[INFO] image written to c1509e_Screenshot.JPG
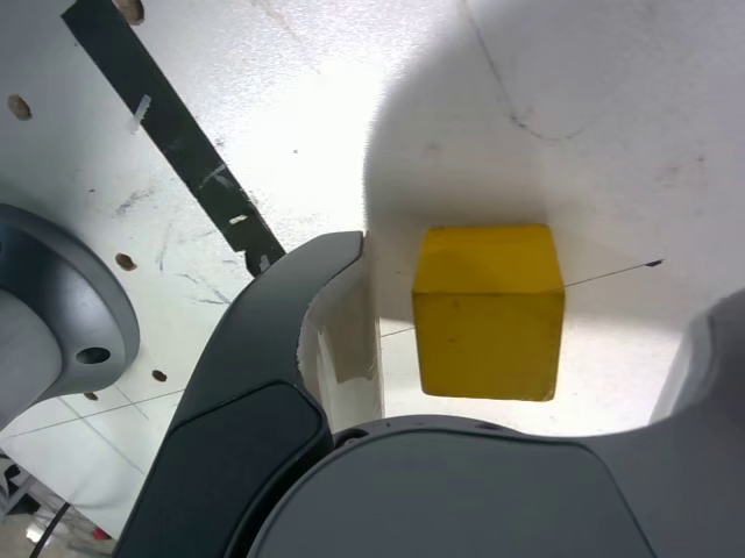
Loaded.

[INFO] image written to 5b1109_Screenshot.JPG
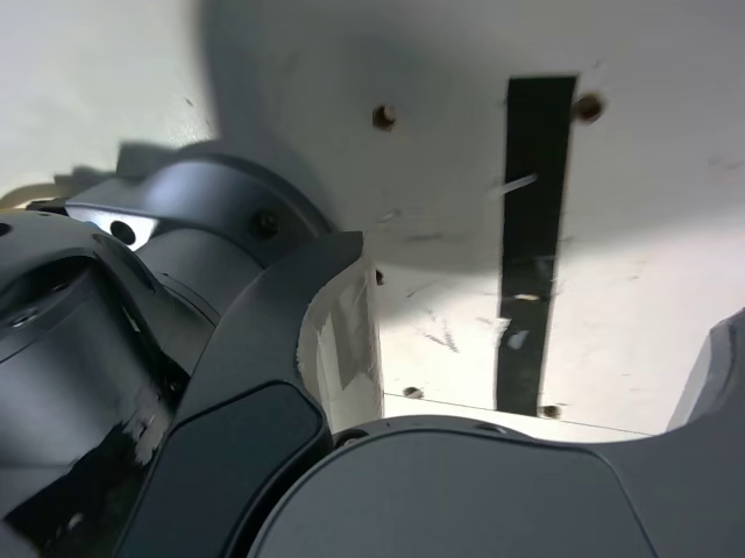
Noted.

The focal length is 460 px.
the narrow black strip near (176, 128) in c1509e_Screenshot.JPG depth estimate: 6.1 in
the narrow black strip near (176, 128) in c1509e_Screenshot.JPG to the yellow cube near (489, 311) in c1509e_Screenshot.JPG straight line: 4.7 in
